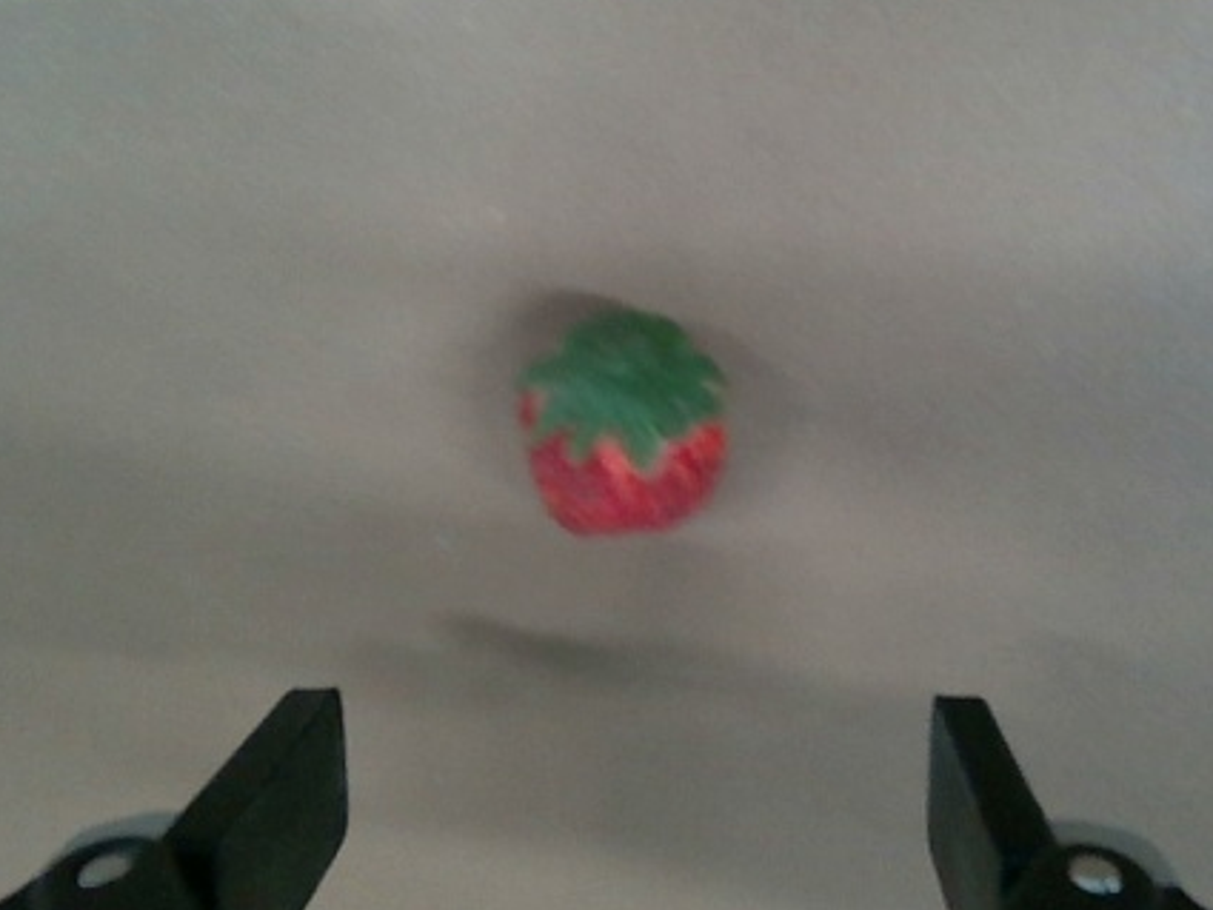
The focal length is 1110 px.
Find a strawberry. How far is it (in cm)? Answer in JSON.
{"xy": [620, 420], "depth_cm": 16.4}
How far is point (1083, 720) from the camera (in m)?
0.200
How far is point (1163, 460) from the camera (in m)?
0.191
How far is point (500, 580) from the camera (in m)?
0.192
